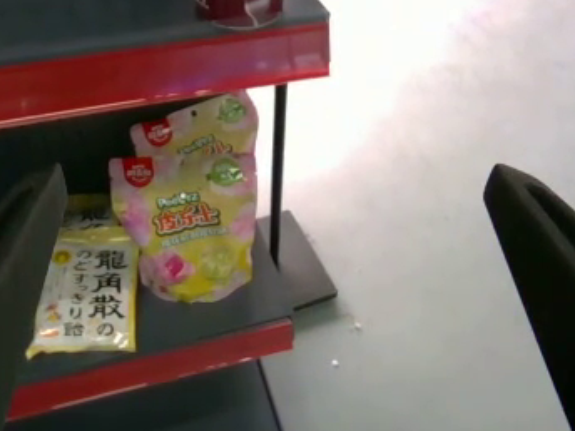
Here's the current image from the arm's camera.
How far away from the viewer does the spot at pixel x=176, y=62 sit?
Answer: 378 millimetres.
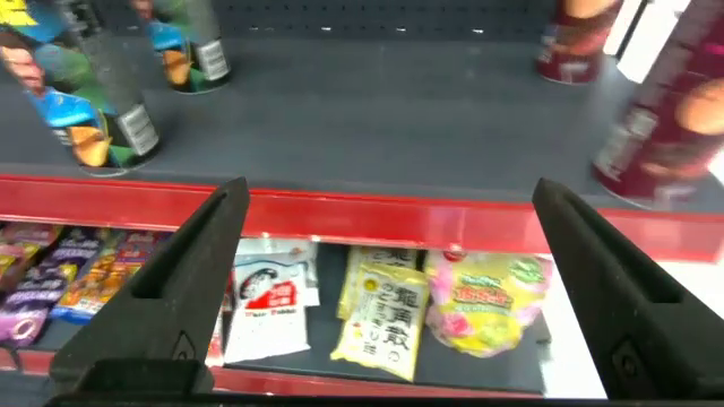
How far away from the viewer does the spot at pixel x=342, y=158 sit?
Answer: 307 millimetres.
